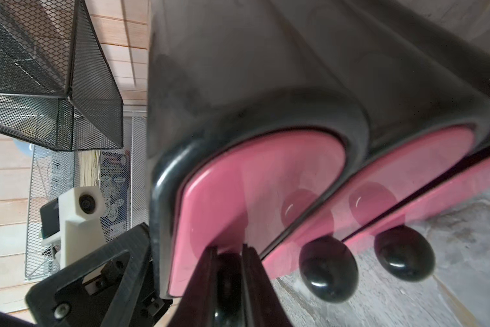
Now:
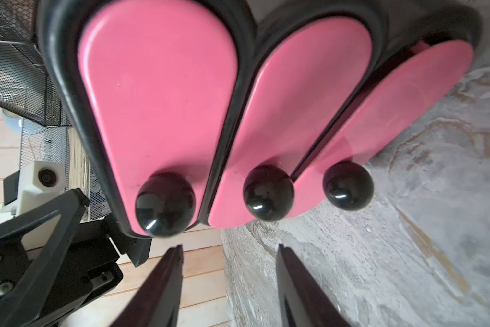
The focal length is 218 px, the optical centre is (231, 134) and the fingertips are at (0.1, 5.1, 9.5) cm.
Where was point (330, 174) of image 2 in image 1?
[385, 239]
